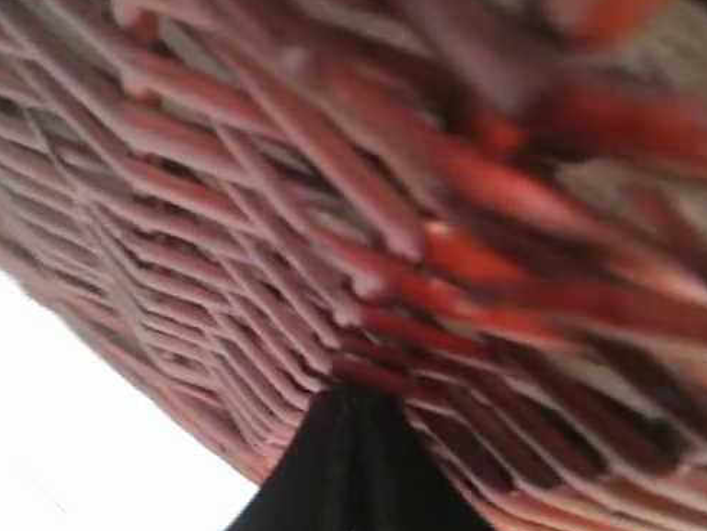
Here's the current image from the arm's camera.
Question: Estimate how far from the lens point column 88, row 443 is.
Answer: Close to 23.3 centimeters.

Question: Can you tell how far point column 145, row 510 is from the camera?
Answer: I'd estimate 22.8 centimeters.

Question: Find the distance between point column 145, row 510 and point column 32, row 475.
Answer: Close to 3.6 centimeters.

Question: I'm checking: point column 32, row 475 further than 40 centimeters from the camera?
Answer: No

